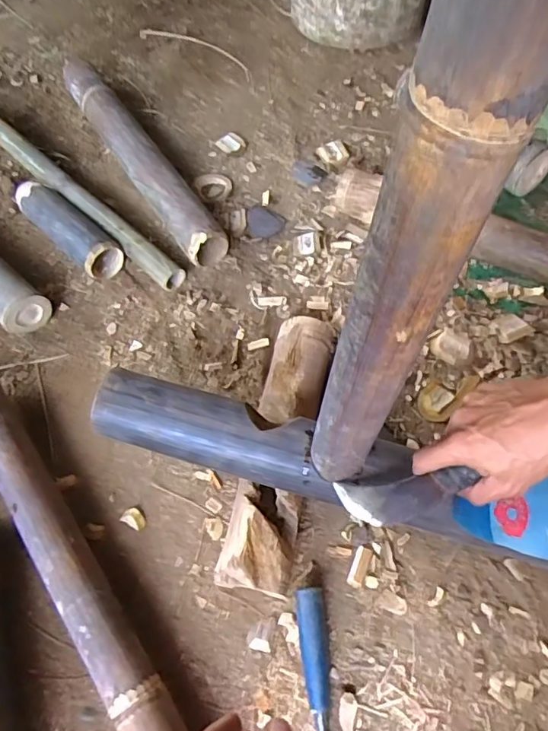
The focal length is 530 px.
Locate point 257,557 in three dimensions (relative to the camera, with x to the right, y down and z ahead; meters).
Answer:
(-0.016, 0.186, 0.510)

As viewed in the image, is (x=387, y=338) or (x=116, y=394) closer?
(x=387, y=338)

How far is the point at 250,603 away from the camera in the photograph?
0.528 m

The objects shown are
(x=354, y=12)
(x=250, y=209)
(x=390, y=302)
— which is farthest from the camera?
(x=354, y=12)

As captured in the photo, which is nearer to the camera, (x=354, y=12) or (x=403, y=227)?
(x=403, y=227)

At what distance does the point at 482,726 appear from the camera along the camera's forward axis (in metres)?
0.475

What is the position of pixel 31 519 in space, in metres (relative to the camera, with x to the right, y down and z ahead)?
(-0.244, 0.155, 0.529)

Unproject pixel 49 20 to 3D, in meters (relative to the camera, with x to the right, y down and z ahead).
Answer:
(-0.465, -0.716, 1.083)

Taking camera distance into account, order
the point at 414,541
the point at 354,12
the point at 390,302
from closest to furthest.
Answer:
the point at 390,302
the point at 414,541
the point at 354,12

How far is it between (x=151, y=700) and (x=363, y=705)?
0.191m

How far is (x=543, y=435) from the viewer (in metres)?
0.388

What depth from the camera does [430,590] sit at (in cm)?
53.1

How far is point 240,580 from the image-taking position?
0.509 meters

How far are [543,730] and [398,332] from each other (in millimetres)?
420

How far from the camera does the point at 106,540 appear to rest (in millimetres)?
567

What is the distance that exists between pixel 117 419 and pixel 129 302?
0.876 ft

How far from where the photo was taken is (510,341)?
674mm

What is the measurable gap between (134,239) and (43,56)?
0.582 metres

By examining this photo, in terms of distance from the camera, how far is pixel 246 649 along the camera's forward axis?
509mm

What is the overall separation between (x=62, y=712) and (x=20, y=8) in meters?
1.287

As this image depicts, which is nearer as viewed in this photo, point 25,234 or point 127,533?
point 127,533

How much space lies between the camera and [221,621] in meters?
0.524

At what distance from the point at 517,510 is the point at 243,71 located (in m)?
0.890
